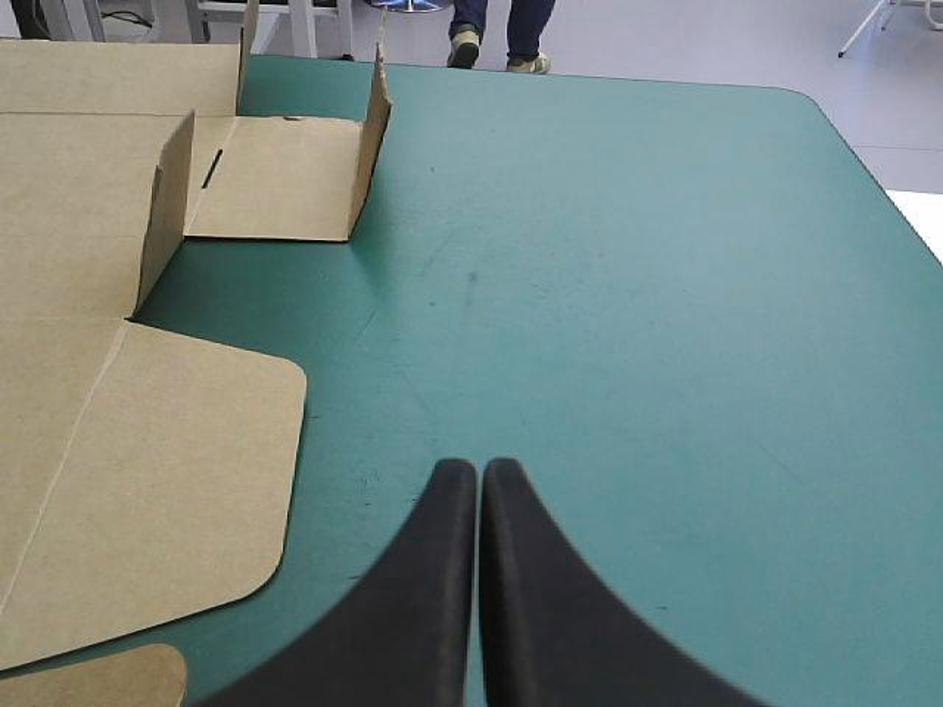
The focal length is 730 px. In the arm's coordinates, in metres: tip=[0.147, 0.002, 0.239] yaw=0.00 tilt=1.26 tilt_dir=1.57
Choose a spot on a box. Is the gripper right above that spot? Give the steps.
Box: pixel (134, 458)
Where the gripper would land: below the image
Gap right in the image: about -0.148 m
Gap up in the image: about 0.139 m
Image right, in the arm's axes = (cos(yaw), sin(yaw)) = (cos(0.00), sin(0.00)) = (1.000, 0.000)
Image up, in the arm's axes = (-sin(yaw), cos(yaw)) = (0.000, 1.000)
Move = gap right * image right + gap up * image up = -0.148 * (1.000, 0.000) + 0.139 * (0.000, 1.000) = (-0.148, 0.139) m
Target = tip + move = (0.147, 0.002) + (-0.148, 0.139) = (-0.001, 0.141) m
Length of the move = sqrt((-0.148)^2 + 0.139^2) = 0.203 m
Lined up (within 0.02 m)? 0.203 >= 0.02, so no
